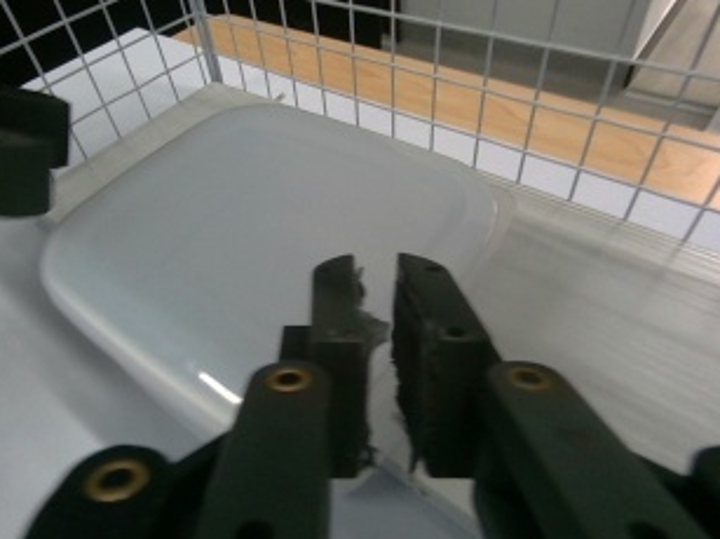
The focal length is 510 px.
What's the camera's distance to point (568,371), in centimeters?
Around 18.9 centimeters.

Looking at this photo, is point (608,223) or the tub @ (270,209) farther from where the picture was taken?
The more distant is point (608,223).

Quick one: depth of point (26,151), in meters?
Depth: 0.135 meters.

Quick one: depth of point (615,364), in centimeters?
19.0 centimeters, roughly.

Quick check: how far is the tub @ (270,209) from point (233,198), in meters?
Straight line: 0.014 meters.

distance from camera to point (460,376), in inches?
Looks like 3.0 inches.

